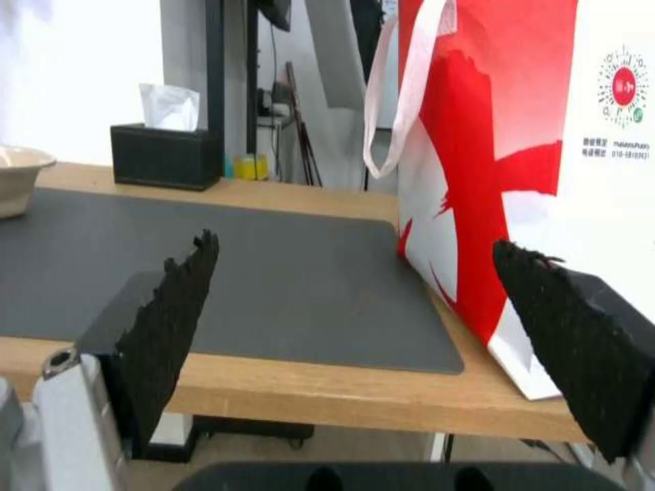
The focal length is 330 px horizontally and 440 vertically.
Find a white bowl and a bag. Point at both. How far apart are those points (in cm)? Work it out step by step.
White bowl: at (19, 193), depth ≈ 49.2 cm
Bag: at (524, 130), depth ≈ 26.1 cm
Offset across the image ≈ 62.1 cm
Depth offset = 49.2 - 26.1 = 23.1 cm
Distance = √(offset across the image² + depth offset²) = √(62.1² + 23.1²) = 66.3 cm
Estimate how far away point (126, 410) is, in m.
0.07
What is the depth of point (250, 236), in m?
0.54
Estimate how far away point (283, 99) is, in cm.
250.3
